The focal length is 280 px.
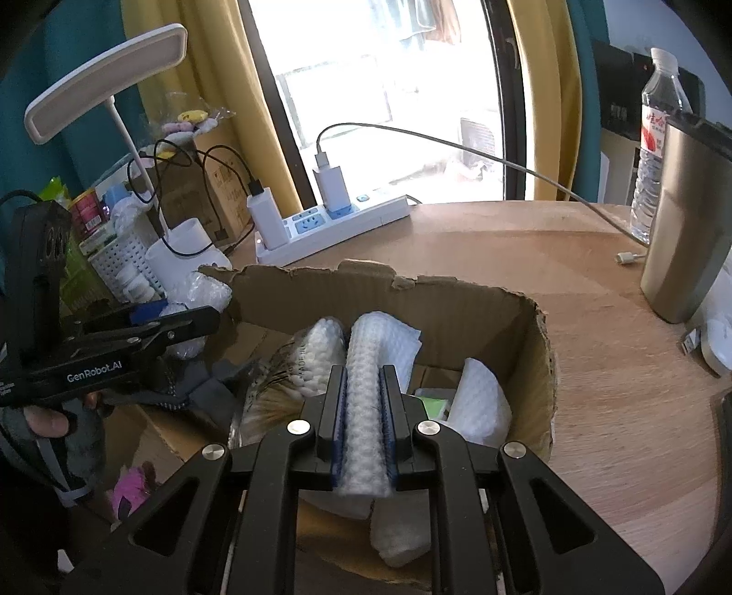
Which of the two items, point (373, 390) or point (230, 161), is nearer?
point (373, 390)

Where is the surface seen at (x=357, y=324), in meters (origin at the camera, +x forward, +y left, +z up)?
(0.146, 0.002, -0.013)

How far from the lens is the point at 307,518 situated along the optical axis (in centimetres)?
12.3

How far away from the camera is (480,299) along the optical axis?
0.128m

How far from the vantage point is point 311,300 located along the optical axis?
18.3 centimetres

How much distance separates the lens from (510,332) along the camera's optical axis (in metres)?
0.130

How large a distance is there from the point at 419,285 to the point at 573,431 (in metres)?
0.130

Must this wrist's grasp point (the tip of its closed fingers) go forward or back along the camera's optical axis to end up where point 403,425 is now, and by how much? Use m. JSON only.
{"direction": "back", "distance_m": 0.049}

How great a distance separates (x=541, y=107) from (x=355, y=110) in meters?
1.333

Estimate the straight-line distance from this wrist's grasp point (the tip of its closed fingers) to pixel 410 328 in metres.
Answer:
0.041

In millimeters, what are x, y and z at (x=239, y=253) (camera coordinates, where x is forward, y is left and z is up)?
(367, 171, 65)

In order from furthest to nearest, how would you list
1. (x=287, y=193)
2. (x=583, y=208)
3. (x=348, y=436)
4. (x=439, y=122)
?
1. (x=439, y=122)
2. (x=287, y=193)
3. (x=583, y=208)
4. (x=348, y=436)

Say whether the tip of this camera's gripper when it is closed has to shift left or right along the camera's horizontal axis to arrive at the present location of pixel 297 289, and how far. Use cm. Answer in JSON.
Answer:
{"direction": "left", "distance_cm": 4.3}

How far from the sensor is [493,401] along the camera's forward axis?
107 millimetres

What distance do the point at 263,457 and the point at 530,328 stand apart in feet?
0.402

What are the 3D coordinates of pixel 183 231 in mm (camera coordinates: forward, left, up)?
(322, 242, 93)

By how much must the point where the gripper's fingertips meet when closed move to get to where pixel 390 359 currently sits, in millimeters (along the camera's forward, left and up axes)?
(2, -12, 8)

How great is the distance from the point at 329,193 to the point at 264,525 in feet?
1.044

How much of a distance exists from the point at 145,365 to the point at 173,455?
0.115 metres

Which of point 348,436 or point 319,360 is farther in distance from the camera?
point 319,360

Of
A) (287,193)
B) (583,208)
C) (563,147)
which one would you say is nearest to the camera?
(583,208)

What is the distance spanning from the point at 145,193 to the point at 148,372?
12.17 inches

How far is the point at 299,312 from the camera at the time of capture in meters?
0.199

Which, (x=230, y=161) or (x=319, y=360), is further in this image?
(x=230, y=161)

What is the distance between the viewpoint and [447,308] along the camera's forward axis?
5.50 inches

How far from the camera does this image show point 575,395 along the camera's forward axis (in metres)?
0.133

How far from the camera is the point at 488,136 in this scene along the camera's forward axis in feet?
4.146
